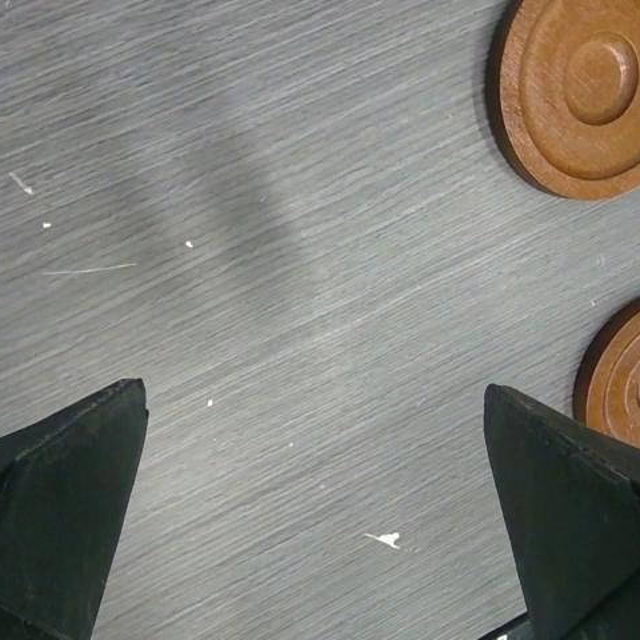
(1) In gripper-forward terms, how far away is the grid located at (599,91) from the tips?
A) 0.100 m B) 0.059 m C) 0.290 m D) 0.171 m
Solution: D)
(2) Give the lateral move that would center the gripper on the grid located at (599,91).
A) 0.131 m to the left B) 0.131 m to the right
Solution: B)
